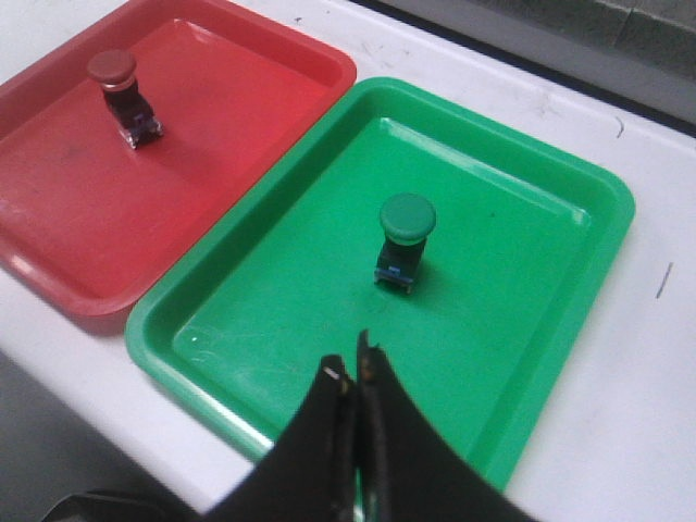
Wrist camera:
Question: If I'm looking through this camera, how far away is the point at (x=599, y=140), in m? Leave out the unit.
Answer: 0.497

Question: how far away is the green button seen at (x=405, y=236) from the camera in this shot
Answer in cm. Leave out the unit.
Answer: 34.6

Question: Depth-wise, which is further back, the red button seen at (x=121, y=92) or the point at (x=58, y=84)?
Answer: point at (x=58, y=84)

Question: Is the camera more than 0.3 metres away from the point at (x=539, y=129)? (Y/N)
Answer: Y

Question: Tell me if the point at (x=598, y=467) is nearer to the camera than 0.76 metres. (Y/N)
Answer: Y

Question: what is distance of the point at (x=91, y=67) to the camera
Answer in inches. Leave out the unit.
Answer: 16.7

